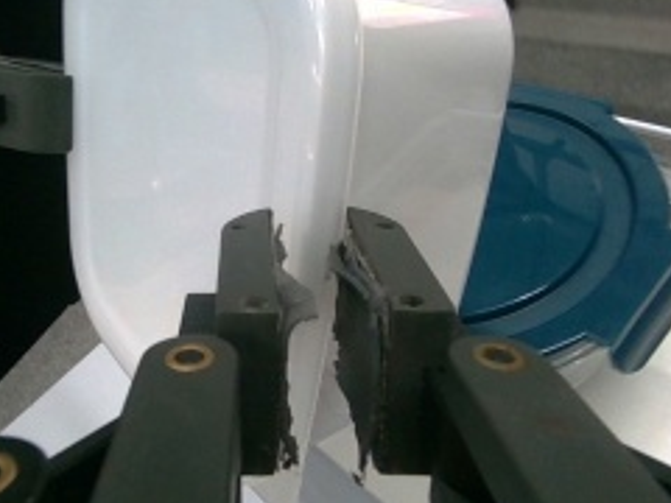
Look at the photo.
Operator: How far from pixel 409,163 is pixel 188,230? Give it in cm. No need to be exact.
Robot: About 6 centimetres apart.
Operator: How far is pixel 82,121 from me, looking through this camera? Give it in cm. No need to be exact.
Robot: It's roughly 20 centimetres from the lens.
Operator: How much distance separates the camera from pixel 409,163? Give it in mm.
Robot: 150 millimetres from the camera.
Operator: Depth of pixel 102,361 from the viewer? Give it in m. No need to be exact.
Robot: Close to 0.60 metres.
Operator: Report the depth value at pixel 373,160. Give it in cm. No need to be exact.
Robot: Estimated at 13 centimetres.
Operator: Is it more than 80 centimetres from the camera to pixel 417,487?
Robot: No
